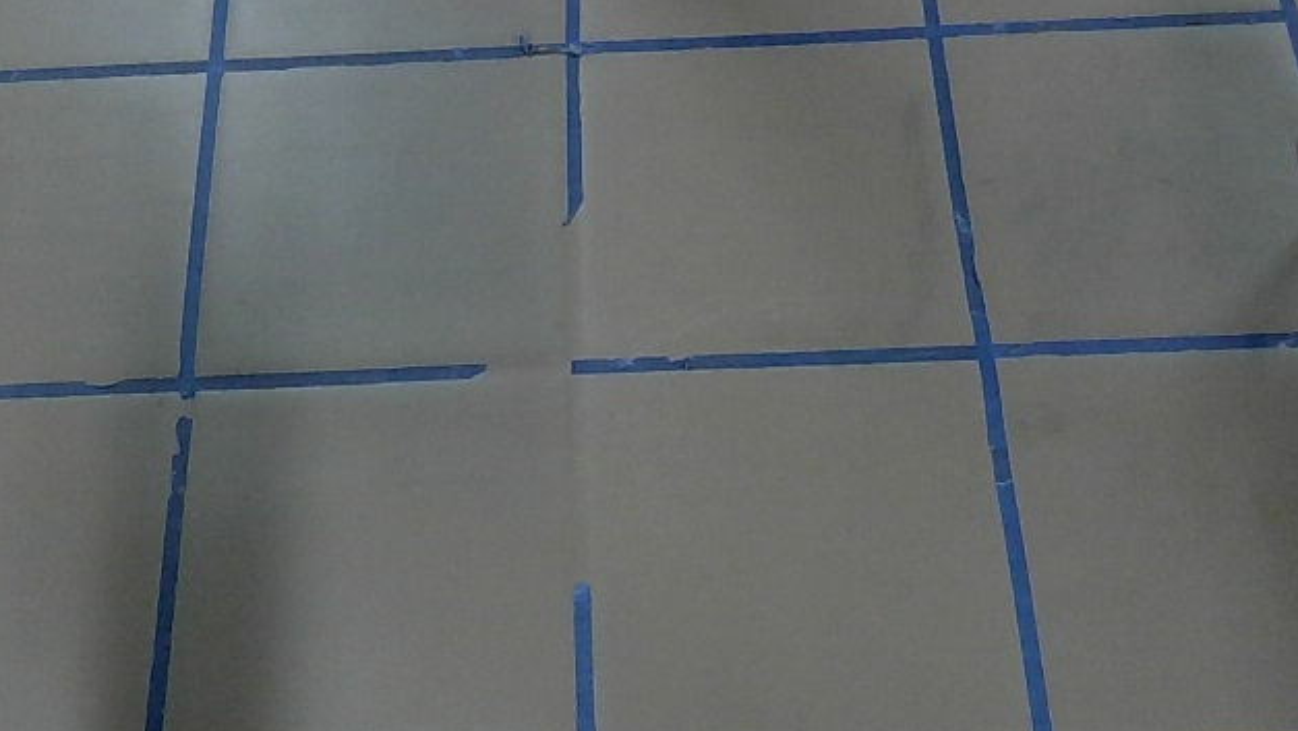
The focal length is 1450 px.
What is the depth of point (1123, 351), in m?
0.87
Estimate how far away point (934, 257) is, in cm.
90.3
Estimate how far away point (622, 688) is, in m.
0.80
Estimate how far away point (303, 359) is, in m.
0.90
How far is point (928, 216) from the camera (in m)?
0.91
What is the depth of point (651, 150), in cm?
94.4
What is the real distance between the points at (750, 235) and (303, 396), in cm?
29.7
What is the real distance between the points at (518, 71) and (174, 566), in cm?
39.9
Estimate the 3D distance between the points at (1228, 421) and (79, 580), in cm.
67.9
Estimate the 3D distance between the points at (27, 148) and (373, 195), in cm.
24.3
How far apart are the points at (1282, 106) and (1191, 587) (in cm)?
34.1
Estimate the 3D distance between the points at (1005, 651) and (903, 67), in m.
0.39
